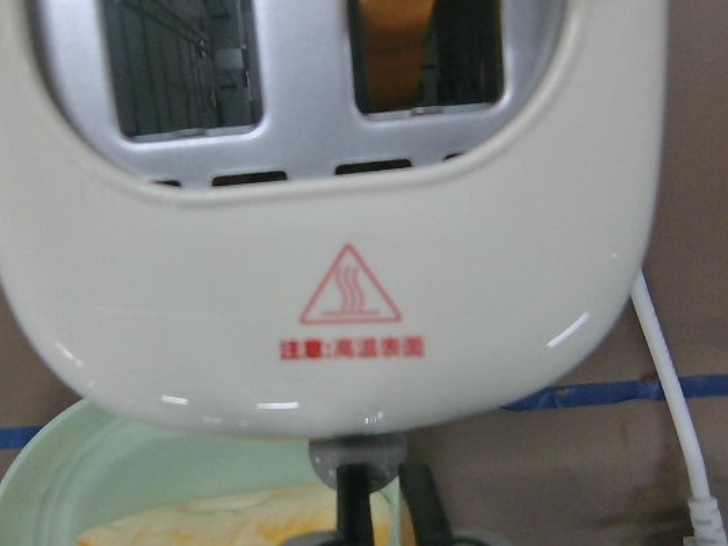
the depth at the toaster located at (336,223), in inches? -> The depth is 4.3 inches.
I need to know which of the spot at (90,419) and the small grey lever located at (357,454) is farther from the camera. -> The spot at (90,419) is the more distant one.
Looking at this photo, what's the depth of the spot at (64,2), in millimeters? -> Somewhere near 105 millimeters.
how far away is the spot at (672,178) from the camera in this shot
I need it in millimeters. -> Approximately 267 millimeters.
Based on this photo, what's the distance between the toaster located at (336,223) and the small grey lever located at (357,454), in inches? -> Straight line: 2.4 inches.
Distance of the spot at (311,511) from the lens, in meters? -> Roughly 0.254 meters.
